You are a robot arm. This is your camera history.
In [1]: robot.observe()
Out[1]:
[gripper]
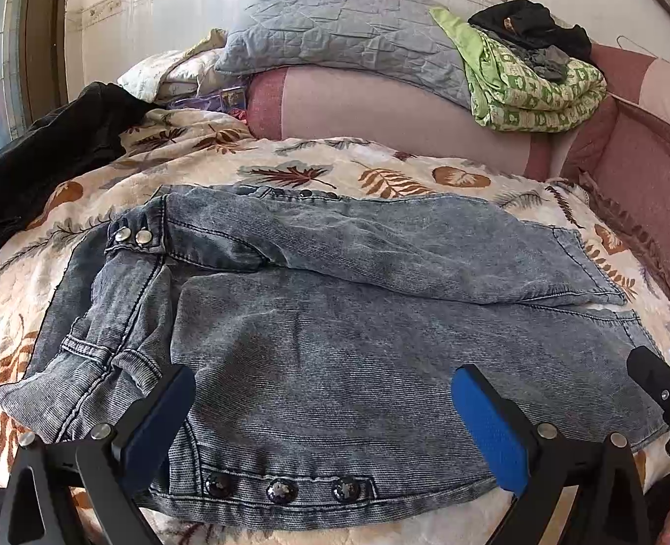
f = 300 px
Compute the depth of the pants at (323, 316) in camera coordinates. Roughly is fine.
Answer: In this image, the depth of the pants at (323, 316) is roughly 22 cm.
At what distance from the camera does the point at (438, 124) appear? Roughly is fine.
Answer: From the lens, the point at (438, 124) is about 61 cm away.
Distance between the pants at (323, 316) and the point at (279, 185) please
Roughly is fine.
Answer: The actual distance between the pants at (323, 316) and the point at (279, 185) is close to 25 cm.
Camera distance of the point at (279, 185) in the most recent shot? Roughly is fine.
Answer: Relative to the camera, the point at (279, 185) in the most recent shot sits at a depth of 40 cm.
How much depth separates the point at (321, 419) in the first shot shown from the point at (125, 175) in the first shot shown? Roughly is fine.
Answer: Along the depth axis, the point at (125, 175) in the first shot shown lies beyond the point at (321, 419) in the first shot shown by 24 cm.
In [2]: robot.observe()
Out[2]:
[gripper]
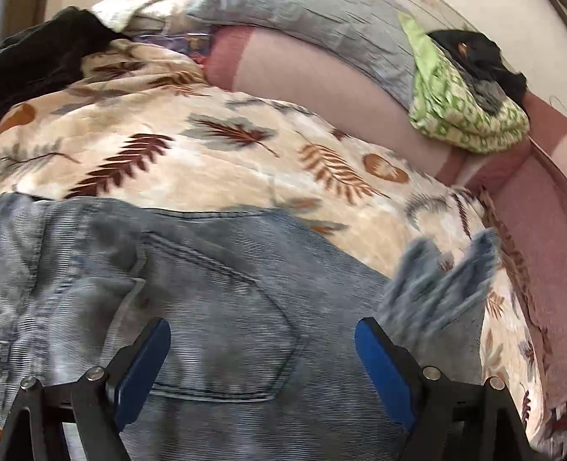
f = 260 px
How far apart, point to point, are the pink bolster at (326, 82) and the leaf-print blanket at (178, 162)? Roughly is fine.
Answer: The distance separating the pink bolster at (326, 82) and the leaf-print blanket at (178, 162) is roughly 45 cm.
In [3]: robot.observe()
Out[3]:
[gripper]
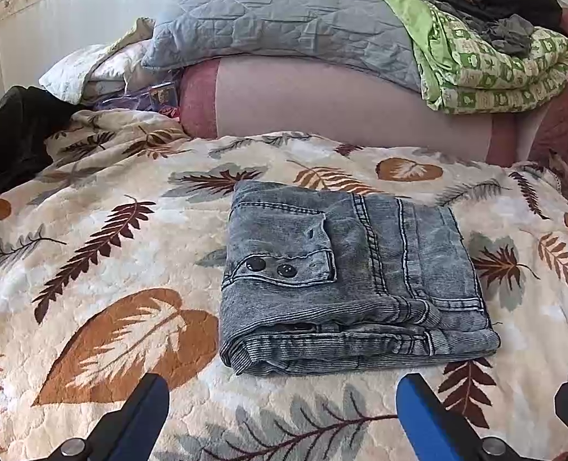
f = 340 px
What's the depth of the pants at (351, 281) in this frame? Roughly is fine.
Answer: The camera sees the pants at (351, 281) at a depth of 25 cm.
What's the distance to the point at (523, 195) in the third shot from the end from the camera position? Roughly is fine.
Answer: The point at (523, 195) in the third shot from the end is at a depth of 48 cm.
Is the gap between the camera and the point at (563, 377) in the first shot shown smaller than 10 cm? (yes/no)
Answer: no
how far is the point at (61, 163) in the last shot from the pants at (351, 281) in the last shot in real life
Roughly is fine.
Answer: Going straight from the pants at (351, 281) in the last shot to the point at (61, 163) in the last shot covers 59 cm.
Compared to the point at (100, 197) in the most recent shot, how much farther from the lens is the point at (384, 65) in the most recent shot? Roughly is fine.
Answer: Along the optical axis, the point at (384, 65) in the most recent shot is offset behind the point at (100, 197) in the most recent shot by 20 cm.
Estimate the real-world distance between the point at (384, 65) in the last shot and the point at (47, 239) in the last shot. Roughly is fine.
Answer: The distance of the point at (384, 65) in the last shot from the point at (47, 239) in the last shot is about 67 cm.
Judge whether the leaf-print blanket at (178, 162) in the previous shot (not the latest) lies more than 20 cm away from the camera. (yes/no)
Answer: yes
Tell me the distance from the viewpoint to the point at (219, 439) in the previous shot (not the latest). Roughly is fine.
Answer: In camera coordinates, the point at (219, 439) in the previous shot (not the latest) has a depth of 10 cm.
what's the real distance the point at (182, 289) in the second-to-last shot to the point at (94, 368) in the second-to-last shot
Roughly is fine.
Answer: The estimated distance from the point at (94, 368) in the second-to-last shot to the point at (182, 289) in the second-to-last shot is 10 cm.
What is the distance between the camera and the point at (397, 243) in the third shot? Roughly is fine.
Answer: Looking through the camera, the point at (397, 243) in the third shot is about 30 cm away.
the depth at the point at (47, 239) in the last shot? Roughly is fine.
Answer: In camera coordinates, the point at (47, 239) in the last shot has a depth of 34 cm.
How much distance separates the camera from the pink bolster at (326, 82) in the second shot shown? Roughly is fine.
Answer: The camera sees the pink bolster at (326, 82) in the second shot shown at a depth of 55 cm.
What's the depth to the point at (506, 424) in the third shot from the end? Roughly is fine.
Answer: Looking through the camera, the point at (506, 424) in the third shot from the end is about 7 cm away.
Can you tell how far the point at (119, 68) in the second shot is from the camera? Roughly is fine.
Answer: The distance from the camera to the point at (119, 68) in the second shot is 40 cm.
